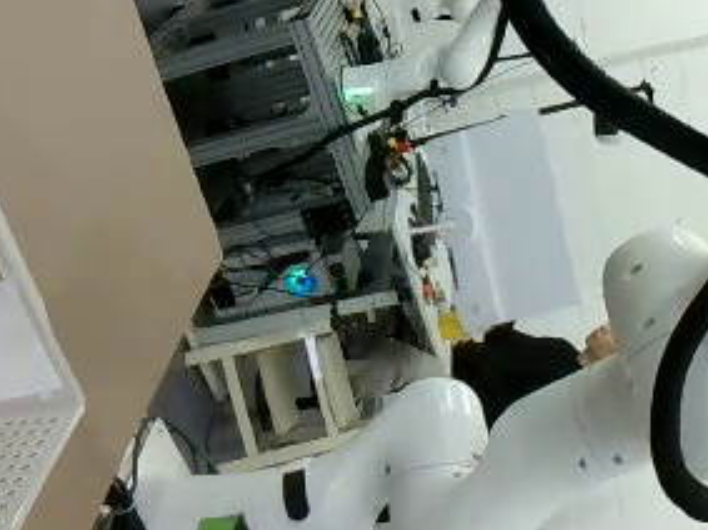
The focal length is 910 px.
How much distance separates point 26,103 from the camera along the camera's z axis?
702mm

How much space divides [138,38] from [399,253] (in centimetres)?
181.3

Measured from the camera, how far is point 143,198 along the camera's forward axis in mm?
892

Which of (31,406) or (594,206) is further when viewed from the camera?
(594,206)

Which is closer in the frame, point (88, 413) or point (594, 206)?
point (88, 413)

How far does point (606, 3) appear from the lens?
3.849 meters

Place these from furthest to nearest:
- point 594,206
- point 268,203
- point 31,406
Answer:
point 594,206 > point 268,203 > point 31,406

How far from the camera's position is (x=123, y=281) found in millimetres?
817

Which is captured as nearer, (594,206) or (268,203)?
(268,203)

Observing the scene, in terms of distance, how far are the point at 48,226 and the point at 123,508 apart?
0.338 meters

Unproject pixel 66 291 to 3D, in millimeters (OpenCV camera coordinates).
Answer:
(-235, 22, 716)

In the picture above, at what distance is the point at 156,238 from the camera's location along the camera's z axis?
0.896m

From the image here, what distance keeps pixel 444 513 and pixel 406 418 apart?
12.8cm

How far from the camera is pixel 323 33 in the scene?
2.487 m

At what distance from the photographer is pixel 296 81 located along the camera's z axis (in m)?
2.699

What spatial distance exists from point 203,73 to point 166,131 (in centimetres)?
181.8

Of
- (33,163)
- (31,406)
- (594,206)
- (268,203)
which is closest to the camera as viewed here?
(31,406)

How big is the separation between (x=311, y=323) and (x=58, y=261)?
2216 mm

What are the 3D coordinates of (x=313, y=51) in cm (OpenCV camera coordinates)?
(-11.4, -56.9, 238.9)

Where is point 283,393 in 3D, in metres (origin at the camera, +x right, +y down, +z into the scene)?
(-0.265, 0.477, 3.354)

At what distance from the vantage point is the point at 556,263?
2.729 m

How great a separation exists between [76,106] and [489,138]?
6.471 feet

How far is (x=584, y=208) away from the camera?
13.497ft
